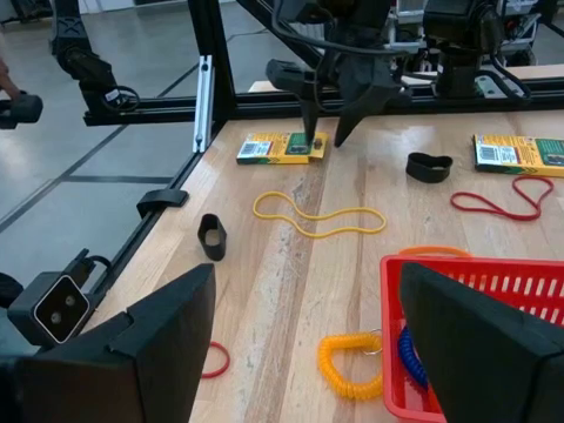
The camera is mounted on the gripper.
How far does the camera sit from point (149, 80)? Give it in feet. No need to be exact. 10
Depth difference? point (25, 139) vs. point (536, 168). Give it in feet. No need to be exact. 8
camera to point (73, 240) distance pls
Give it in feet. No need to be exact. 6
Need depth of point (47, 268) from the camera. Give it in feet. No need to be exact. 5
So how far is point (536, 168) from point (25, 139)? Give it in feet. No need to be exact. 11
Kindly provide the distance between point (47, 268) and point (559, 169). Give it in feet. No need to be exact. 6
